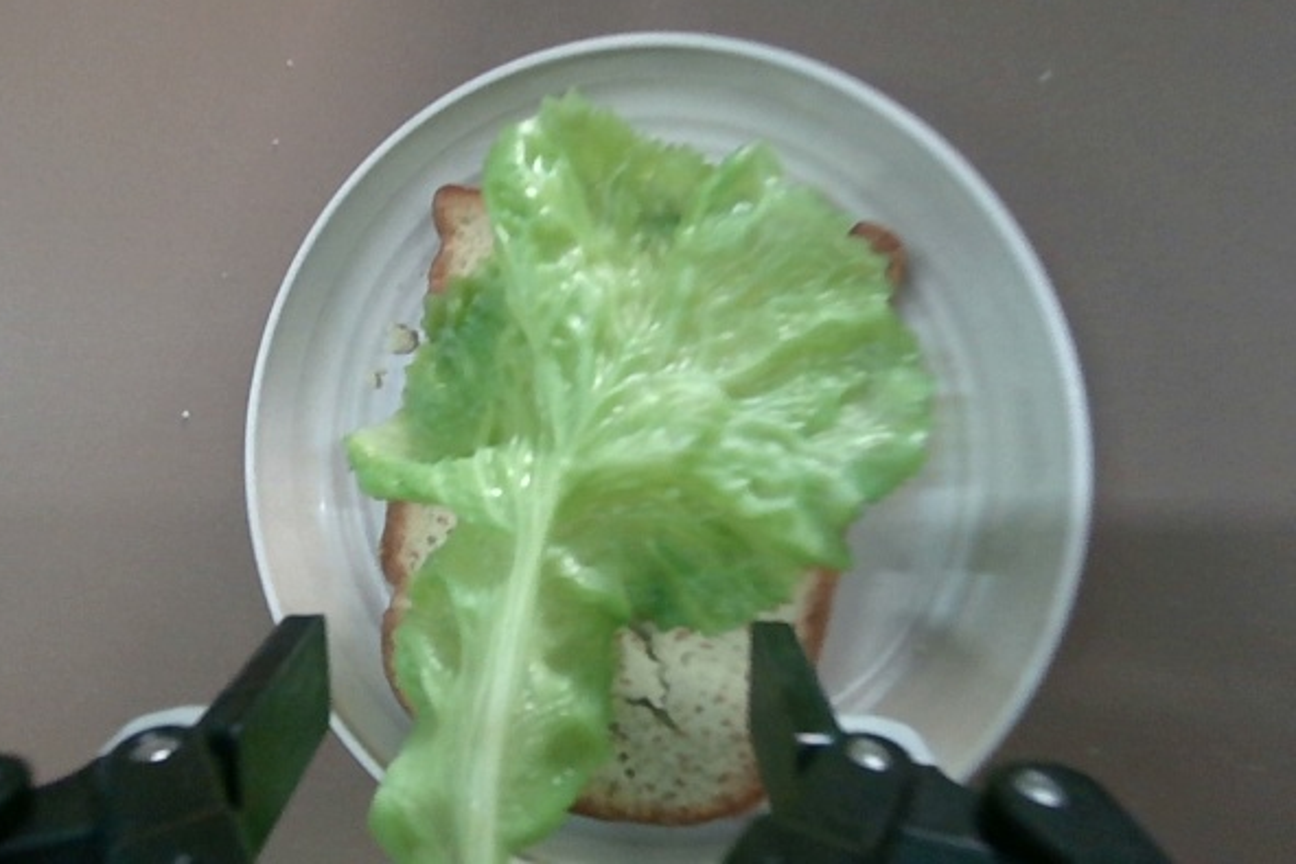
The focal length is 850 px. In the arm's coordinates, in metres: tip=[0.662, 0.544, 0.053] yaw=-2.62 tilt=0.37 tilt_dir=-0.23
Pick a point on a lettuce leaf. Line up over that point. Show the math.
Lettuce leaf: pixel (662, 449)
Where the gripper would land: (563, 638)
Gap right in the image ≈ 0.021 m
Gap up in the image ≈ 0.039 m
Image right, in the arm's axes = (cos(yaw), sin(yaw)) = (cos(-2.62), sin(-2.62)) = (-0.867, -0.498)
Image up, in the arm's axes = (-sin(yaw), cos(yaw)) = (0.498, -0.867)
Move = gap right × image right + gap up × image up = 0.021 × (-0.867, -0.498) + 0.039 × (0.498, -0.867) = (0.001, -0.044) m
New position = tip + move = (0.662, 0.544) + (0.001, -0.044) = (0.663, 0.500) m
Length of the move = √(0.001² + (-0.044)²) = 0.044 m
Lined up already (within 0.02 m)? 0.044 ≥ 0.02, so no
